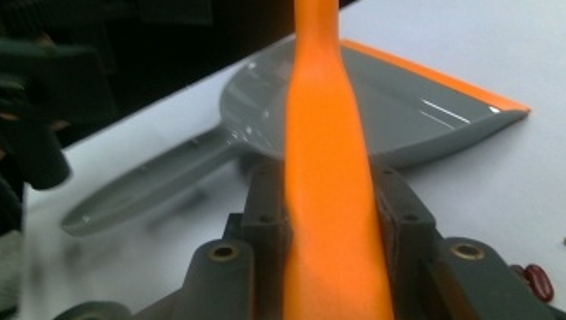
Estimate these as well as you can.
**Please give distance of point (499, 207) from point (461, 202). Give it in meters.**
Estimated: 0.017 meters.

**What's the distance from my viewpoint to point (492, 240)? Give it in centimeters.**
16.4 centimeters.

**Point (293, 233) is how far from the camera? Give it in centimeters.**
The depth is 7.9 centimeters.

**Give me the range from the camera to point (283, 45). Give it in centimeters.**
31.5 centimeters from the camera.

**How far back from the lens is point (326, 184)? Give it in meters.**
It's about 0.081 meters away.

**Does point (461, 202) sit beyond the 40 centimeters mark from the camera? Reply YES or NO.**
NO

